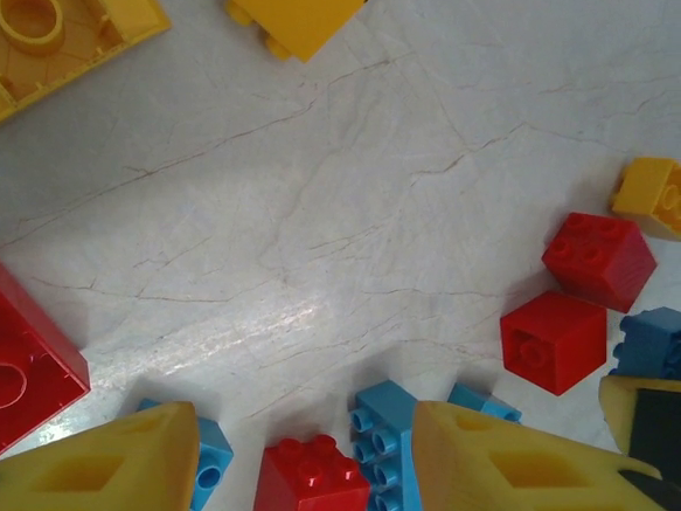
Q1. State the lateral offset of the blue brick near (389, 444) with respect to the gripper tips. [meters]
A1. 0.034 m right

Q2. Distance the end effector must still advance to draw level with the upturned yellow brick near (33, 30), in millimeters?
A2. 53 mm

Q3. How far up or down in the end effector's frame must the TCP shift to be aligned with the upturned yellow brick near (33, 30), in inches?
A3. 2.8 in up

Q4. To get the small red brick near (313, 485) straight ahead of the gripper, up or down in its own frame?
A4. down

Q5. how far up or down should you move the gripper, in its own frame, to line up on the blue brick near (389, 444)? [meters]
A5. 0.071 m down

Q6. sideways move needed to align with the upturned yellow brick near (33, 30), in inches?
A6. 2.5 in left

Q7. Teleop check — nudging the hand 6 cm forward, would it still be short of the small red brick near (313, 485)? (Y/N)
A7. N

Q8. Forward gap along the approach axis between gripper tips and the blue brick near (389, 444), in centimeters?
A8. 5.8 cm

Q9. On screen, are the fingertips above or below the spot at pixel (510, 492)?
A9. above

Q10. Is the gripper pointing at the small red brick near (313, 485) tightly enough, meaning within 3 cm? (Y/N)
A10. N

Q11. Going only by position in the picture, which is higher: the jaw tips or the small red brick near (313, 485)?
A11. the jaw tips

